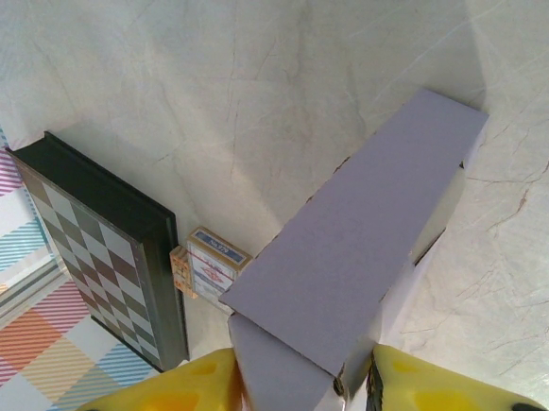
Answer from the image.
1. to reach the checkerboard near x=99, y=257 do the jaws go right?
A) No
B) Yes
A) No
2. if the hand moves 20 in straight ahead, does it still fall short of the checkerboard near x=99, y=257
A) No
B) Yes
A) No
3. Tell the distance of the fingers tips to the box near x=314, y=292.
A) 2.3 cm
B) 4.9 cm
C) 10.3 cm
A) 2.3 cm
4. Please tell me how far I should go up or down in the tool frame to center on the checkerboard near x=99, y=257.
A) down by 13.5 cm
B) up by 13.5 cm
A) down by 13.5 cm
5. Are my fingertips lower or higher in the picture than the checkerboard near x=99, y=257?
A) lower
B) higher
A) lower
